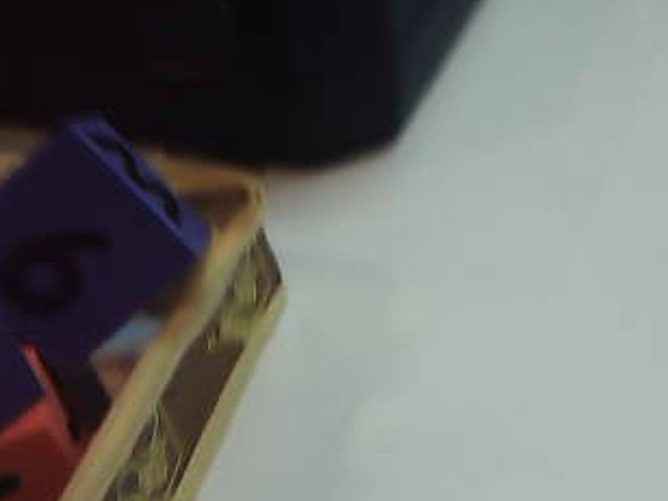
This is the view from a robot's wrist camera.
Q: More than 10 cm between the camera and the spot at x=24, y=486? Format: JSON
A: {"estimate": true}
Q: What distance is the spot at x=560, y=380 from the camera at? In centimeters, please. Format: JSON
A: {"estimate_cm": 32.5}
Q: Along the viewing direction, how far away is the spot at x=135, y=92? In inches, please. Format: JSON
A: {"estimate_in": 17.1}
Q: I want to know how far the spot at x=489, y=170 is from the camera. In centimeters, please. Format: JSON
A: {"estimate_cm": 41.6}
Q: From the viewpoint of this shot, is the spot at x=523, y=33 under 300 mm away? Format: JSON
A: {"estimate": false}
